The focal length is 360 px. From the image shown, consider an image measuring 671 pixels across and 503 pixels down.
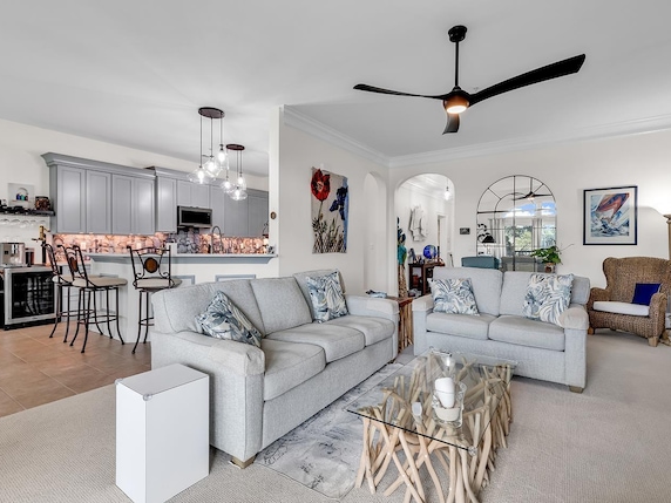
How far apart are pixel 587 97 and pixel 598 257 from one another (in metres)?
2.33

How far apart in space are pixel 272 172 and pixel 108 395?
280cm

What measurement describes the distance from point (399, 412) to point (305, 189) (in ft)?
11.4

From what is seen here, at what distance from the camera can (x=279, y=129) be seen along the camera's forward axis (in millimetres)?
4312

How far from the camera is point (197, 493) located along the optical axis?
5.55ft

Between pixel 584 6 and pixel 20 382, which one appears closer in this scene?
pixel 584 6

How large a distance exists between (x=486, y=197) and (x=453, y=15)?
3.79 metres

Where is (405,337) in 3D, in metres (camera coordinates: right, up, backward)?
(0.79, -0.97, -4.05)

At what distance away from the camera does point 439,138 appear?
5.52 metres

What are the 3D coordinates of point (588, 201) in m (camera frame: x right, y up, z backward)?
(3.65, 0.73, -5.11)

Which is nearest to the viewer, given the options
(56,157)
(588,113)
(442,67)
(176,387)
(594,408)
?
(176,387)

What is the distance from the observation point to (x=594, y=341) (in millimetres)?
4305

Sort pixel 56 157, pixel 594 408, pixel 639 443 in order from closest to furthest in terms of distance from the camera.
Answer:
pixel 639 443 → pixel 594 408 → pixel 56 157

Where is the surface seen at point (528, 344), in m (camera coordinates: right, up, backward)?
(1.63, -0.78, -2.99)

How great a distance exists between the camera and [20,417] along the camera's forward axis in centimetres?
238

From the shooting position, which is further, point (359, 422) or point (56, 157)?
point (56, 157)

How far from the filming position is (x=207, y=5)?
248 cm

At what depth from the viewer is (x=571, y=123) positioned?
4754 millimetres

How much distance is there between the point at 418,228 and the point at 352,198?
11.3 ft

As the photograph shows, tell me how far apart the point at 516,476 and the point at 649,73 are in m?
3.87

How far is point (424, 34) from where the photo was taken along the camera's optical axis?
2.79m

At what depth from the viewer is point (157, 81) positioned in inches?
143

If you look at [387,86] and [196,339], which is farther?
[387,86]
